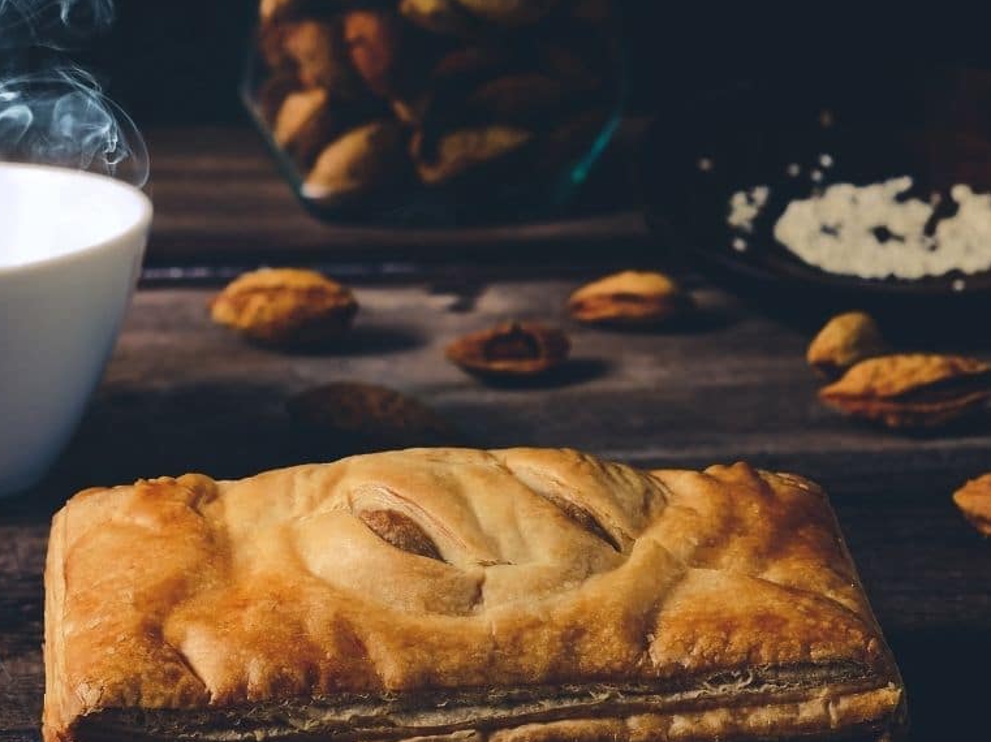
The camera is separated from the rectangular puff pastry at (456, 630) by thirty-seven centimetres.
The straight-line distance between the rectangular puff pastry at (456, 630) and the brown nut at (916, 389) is sixteen centimetres.
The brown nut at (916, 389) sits forty-eight centimetres from the camera.
